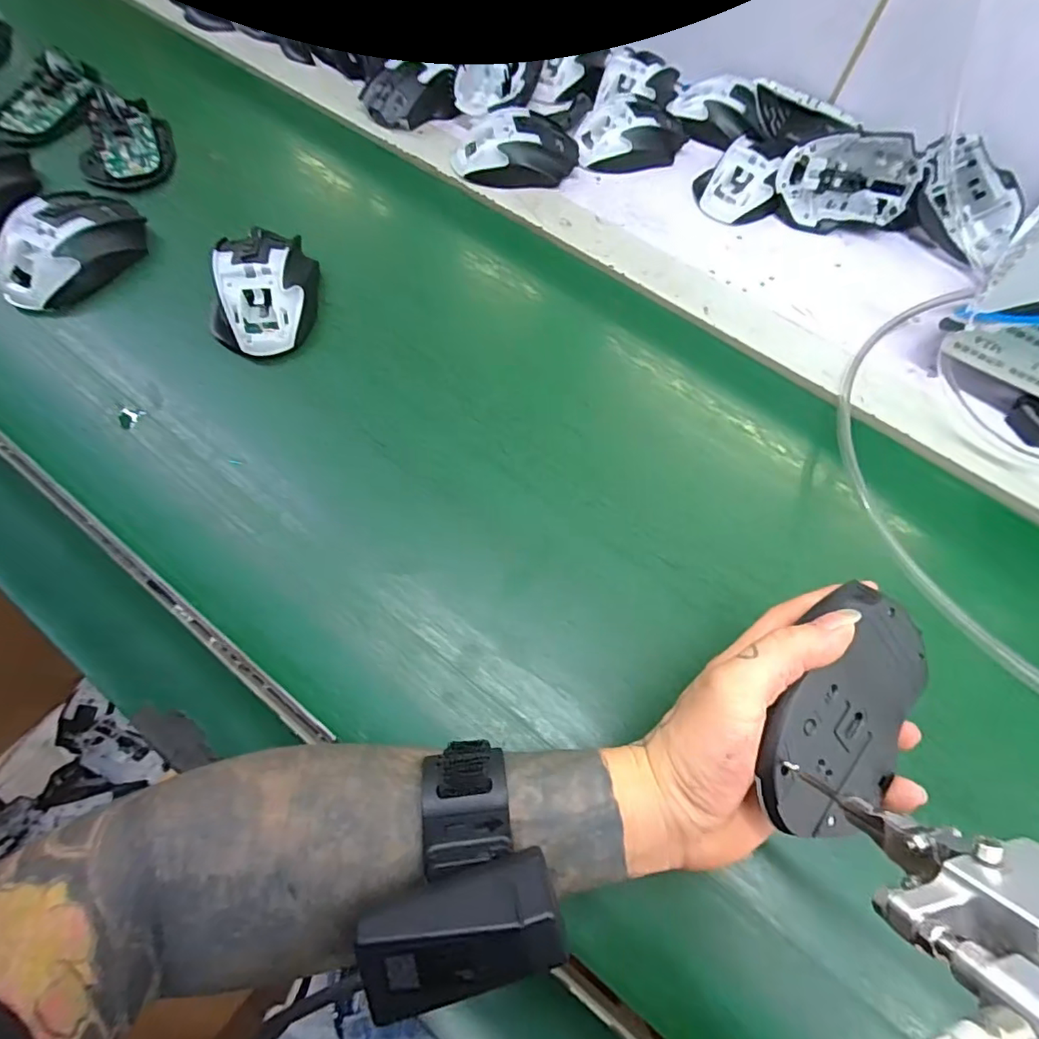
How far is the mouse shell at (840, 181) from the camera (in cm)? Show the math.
Edge pixels: (775, 186), (922, 176)
Actual size ≈ 13.3 cm
Apparent size = √((922 − 775)² + (186 − 176)²) = 147 px
Focal length ≈ 540 px
Depth = focal length × actual size / apparent size = 540 × 13.3 / 147 = 48.9 cm
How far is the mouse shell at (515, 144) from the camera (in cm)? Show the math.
Edge pixels: (456, 152), (578, 151)
Actual size ≈ 11.3 cm
Apparent size = √((578 − 456)² + (152 − 151)²) = 122 px
Depth = focal length × actual size / apparent size = 540 × 11.3 / 122 = 50.0 cm
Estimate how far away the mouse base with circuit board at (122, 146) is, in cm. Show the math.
Edge pixels: (103, 86), (103, 189)
Actual size ≈ 9.1 cm
Apparent size = 189 − 86 = 103 px
Depth = focal length × actual size / apparent size = 540 × 9.1 / 103 = 47.7 cm
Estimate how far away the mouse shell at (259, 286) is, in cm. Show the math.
Edge pixels: (263, 228), (263, 360)
Actual size ≈ 10.0 cm
Apparent size = 360 − 228 = 132 px
Depth = focal length × actual size / apparent size = 540 × 10.0 / 132 = 40.9 cm
